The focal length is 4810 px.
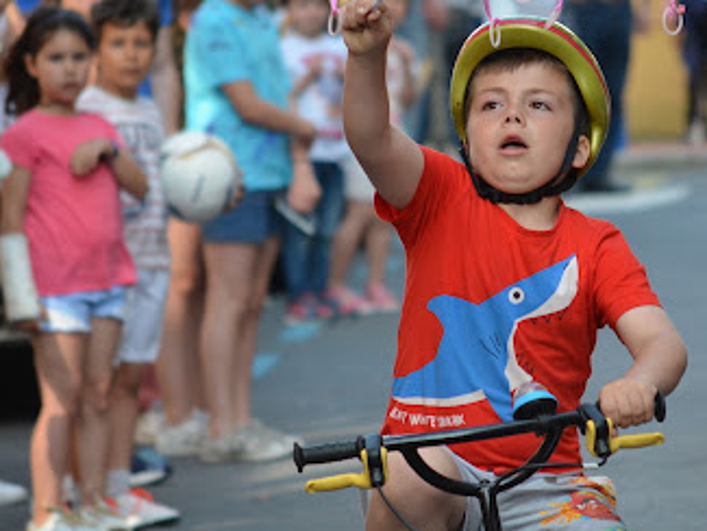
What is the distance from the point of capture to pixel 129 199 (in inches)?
623

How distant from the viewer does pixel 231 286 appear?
17562mm

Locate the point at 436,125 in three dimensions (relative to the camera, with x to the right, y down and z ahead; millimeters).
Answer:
(657, -1115, 38202)

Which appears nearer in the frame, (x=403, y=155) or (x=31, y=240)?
(x=403, y=155)

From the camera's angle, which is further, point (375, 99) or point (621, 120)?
point (621, 120)

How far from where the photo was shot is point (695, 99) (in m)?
40.2

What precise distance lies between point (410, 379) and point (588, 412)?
3.78 feet

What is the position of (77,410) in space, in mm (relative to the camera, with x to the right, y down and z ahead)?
(-875, 458, 15263)

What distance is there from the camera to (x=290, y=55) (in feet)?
74.8

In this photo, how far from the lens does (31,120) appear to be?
15230 millimetres

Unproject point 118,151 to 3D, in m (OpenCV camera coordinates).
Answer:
(-0.75, -0.36, 15.30)

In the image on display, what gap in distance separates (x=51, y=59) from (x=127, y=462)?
1.40 m

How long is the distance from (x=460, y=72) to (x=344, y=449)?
4.23 feet

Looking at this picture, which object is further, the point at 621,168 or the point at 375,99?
the point at 621,168

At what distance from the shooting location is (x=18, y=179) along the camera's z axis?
588 inches

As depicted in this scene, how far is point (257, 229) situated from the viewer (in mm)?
17620

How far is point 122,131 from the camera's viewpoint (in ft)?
52.5

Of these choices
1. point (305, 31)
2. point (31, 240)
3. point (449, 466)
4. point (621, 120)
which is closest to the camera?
point (449, 466)

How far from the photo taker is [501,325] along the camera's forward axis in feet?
28.8

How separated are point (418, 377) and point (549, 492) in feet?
1.36

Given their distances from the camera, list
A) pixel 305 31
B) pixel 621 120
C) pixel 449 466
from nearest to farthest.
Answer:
pixel 449 466
pixel 305 31
pixel 621 120

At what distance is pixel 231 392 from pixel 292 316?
6.67 metres

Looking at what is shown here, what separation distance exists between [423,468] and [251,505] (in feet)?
27.4
